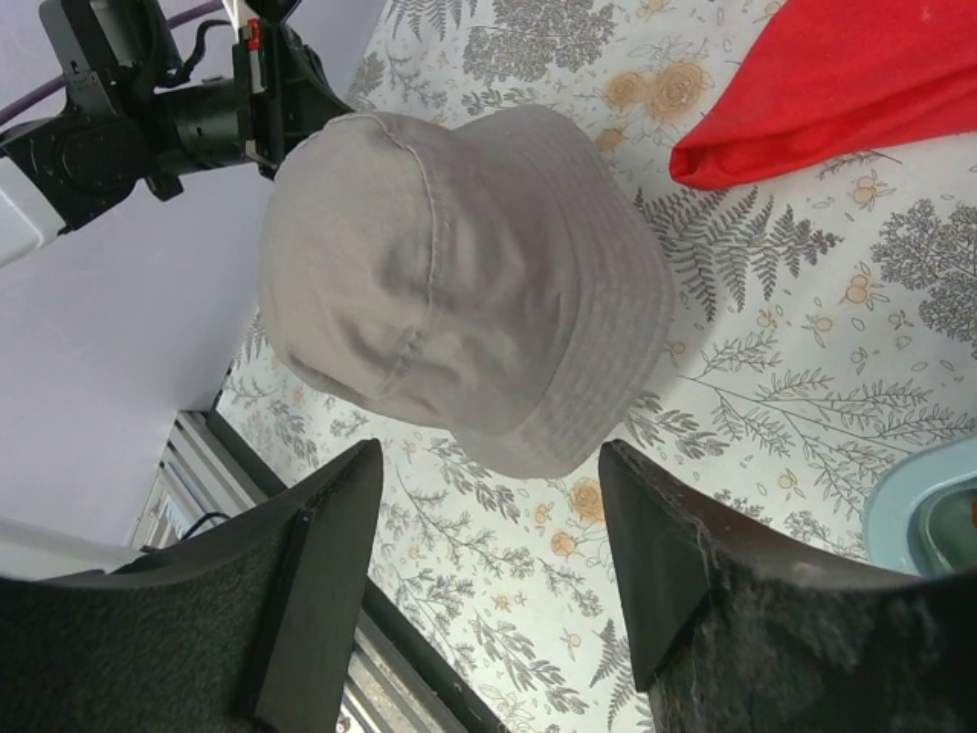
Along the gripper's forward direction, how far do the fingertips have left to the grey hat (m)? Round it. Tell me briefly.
0.12 m forward.

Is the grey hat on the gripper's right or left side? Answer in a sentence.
It's left for the grey hat.

